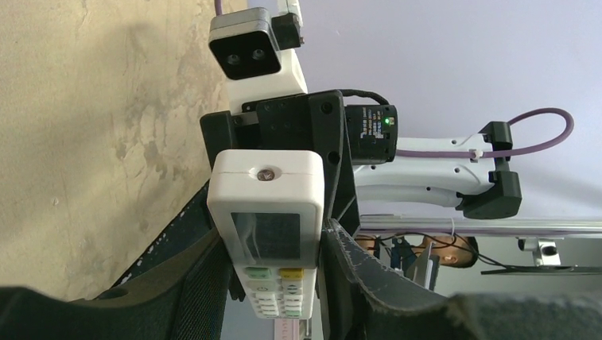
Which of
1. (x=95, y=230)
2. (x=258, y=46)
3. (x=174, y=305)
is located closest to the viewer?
(x=174, y=305)

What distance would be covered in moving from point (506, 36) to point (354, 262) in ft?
2.365

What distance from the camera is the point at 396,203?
80.1 cm

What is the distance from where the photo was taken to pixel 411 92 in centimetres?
71.7

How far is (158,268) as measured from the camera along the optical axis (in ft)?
0.291

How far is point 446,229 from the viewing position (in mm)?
791

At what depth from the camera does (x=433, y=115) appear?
0.730 metres

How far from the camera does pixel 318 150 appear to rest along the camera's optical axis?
222 mm

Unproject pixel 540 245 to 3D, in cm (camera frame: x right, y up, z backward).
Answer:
(53.7, -17.0, -76.4)

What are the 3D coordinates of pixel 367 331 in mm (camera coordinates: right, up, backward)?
(11, -28, -59)

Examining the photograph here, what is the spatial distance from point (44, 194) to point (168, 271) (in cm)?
20.9

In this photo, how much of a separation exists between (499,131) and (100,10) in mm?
423

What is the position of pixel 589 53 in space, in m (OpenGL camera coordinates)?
(0.538, 0.217, -0.633)

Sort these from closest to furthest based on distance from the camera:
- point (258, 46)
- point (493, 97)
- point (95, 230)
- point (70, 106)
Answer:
point (258, 46) < point (70, 106) < point (95, 230) < point (493, 97)

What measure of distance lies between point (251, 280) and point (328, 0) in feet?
2.139

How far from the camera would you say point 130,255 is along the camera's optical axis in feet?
1.063

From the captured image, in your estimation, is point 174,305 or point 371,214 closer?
point 174,305

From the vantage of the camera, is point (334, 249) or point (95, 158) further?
point (95, 158)

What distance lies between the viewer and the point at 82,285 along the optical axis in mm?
267

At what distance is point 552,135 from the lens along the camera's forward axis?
70.7 centimetres

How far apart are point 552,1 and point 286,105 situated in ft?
2.107

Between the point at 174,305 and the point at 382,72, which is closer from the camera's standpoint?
the point at 174,305

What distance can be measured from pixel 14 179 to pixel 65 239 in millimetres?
60
